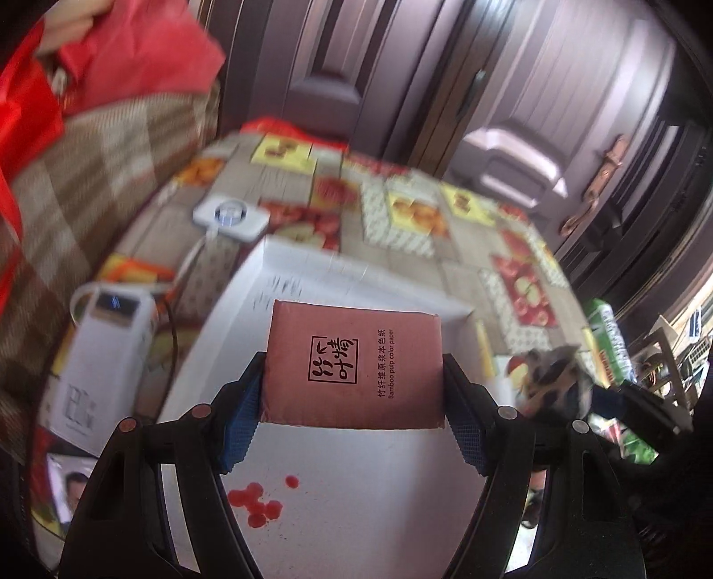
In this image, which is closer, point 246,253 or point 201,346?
point 201,346

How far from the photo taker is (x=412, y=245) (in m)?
0.41

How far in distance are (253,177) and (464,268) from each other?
1.225 ft

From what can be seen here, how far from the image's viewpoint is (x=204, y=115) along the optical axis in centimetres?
42.1

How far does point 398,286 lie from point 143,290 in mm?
258

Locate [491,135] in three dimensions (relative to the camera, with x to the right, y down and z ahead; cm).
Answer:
(44.6, -50.3, 69.7)

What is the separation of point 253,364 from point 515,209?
778 millimetres

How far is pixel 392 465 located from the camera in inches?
7.91

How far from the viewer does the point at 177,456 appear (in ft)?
0.17

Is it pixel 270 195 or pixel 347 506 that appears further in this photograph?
pixel 270 195

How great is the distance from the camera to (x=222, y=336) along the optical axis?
0.730 ft

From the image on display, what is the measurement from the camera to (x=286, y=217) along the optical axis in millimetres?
365

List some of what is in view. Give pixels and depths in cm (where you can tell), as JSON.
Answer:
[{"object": "white tray", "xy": [312, 286], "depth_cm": 30.0}, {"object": "pink tissue pack", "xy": [355, 367], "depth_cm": 9.8}, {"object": "white power bank", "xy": [106, 348]}, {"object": "checked sofa", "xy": [89, 178]}, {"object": "round white charger", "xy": [228, 215], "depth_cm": 31.6}, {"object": "cloth", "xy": [552, 373]}]

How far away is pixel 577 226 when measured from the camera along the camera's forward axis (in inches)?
33.69

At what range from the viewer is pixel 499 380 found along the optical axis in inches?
9.36

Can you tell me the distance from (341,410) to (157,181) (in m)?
0.51

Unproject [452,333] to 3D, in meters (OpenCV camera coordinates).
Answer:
(0.115, 0.049, 0.303)

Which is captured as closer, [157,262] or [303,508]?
[303,508]
